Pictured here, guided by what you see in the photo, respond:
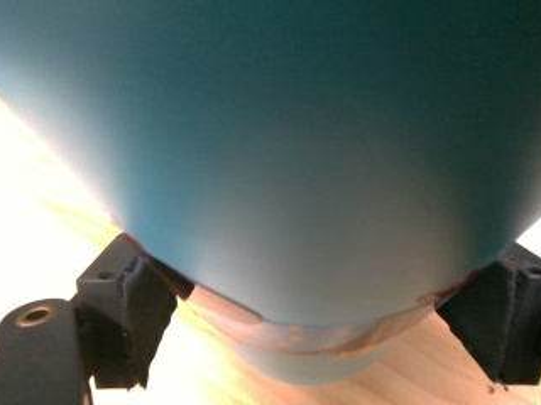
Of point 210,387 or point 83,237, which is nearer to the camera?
point 210,387

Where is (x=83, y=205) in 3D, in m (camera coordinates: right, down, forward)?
(-0.117, 0.002, 0.228)

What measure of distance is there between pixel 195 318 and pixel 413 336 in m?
0.106

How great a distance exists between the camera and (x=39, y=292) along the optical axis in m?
0.194

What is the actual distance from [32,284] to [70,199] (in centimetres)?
5.8

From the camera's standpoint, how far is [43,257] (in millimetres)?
207

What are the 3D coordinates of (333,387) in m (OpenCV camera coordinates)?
(0.028, 0.082, 0.162)

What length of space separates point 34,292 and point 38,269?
14 millimetres

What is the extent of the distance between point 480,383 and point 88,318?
166mm

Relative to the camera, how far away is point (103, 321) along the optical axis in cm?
6.7

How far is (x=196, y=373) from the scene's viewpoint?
16.7cm

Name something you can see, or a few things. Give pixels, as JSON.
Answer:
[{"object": "cup", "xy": [291, 169]}]

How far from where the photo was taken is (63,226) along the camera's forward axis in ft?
0.718

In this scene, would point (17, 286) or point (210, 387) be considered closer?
point (210, 387)

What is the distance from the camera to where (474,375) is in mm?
162

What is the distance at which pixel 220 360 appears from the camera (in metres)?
0.170

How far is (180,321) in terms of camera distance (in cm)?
18.2
